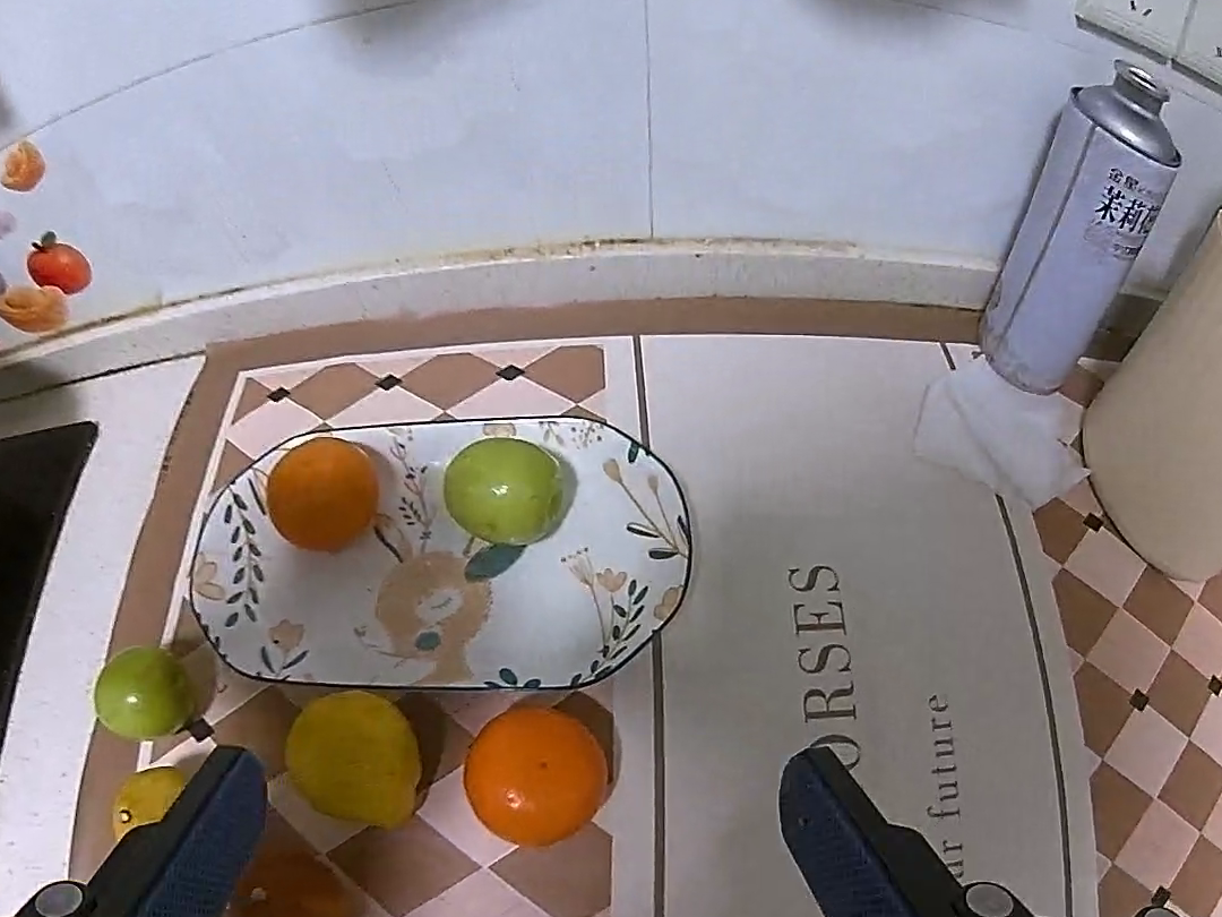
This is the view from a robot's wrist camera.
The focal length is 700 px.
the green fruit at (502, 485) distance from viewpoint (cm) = 33.3
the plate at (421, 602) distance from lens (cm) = 36.2
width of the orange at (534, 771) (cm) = 6.0
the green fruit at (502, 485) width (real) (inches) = 2.3
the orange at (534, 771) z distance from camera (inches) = 10.9
